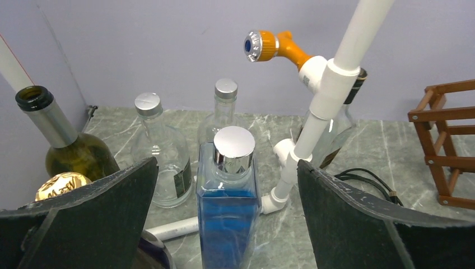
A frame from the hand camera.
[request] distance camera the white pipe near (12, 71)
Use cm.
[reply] 31.9
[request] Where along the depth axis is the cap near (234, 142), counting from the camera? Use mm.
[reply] 196
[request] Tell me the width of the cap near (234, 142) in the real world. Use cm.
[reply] 3.1
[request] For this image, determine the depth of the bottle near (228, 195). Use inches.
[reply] 8.7
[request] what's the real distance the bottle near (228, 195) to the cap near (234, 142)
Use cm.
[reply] 5.5
